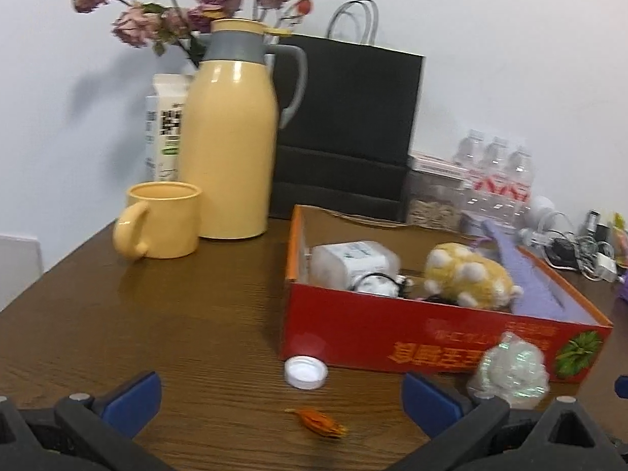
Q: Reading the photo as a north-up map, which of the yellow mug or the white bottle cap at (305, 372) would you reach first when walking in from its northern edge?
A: the yellow mug
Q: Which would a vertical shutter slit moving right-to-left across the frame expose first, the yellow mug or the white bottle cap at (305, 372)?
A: the white bottle cap
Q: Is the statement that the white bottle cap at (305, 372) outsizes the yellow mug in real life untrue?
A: yes
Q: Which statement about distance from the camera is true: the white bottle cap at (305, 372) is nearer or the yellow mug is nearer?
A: the white bottle cap is nearer
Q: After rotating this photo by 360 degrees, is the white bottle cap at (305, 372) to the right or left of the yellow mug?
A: right
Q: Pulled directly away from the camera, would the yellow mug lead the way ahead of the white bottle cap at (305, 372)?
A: yes
